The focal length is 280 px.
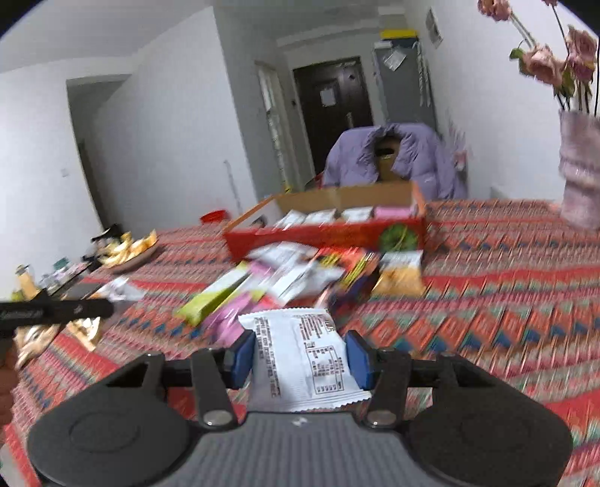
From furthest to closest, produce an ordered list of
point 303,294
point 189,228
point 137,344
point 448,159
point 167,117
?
1. point 167,117
2. point 448,159
3. point 189,228
4. point 137,344
5. point 303,294

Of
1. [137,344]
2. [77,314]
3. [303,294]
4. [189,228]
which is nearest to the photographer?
[77,314]

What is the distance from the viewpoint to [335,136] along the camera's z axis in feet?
14.174

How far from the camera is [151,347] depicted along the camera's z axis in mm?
325

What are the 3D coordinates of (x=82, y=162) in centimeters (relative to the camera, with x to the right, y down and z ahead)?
(-358.4, -177.8, 325.7)

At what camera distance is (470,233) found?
41.6 centimetres

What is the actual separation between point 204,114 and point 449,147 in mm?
2443

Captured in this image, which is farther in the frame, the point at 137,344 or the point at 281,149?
the point at 281,149

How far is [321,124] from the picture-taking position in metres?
4.256

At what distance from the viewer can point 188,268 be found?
0.534m

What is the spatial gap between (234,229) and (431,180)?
90.4 cm

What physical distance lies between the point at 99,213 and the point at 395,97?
4.626m

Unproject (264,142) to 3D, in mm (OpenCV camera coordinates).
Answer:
(-444, -1528, 3059)

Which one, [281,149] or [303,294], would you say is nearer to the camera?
[303,294]

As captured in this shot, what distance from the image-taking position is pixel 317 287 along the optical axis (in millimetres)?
305

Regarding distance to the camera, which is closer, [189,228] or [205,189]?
[189,228]

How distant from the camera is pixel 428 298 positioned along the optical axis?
300 mm

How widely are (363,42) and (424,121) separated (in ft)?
7.549

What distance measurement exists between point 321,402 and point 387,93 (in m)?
3.041

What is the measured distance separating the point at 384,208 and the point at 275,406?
525 millimetres

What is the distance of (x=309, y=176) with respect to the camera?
4657mm

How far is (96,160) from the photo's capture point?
317.4 centimetres

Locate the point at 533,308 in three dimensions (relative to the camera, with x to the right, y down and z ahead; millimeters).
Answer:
(261, 42, 231)
